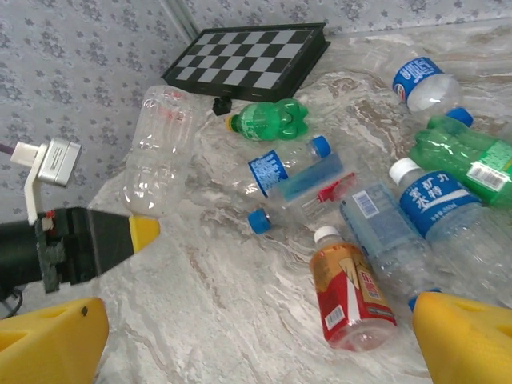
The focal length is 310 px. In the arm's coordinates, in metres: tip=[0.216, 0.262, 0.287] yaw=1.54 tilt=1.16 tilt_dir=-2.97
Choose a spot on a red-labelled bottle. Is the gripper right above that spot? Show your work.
Red-labelled bottle: pixel (352, 296)
Spot straight below the gripper: below the image
Gap right in the image ≈ 0.000 m
Gap up in the image ≈ 0.069 m
Image right, in the arm's axes = (cos(yaw), sin(yaw)) = (cos(1.54), sin(1.54)) = (0.031, 1.000)
Image up, in the arm's axes = (-sin(yaw), cos(yaw)) = (-1.000, 0.031)
Move = gap right × image right + gap up × image up = 0.000 × (0.031, 1.000) + 0.069 × (-1.000, 0.031) = (-0.069, 0.002) m
Goal = tip + move = (0.216, 0.262) + (-0.069, 0.002) = (0.147, 0.264) m
Distance to move = √((-0.069)² + 0.002²) = 0.069 m
Lined up (within 0.02 m)? 0.069 ≥ 0.02, so no
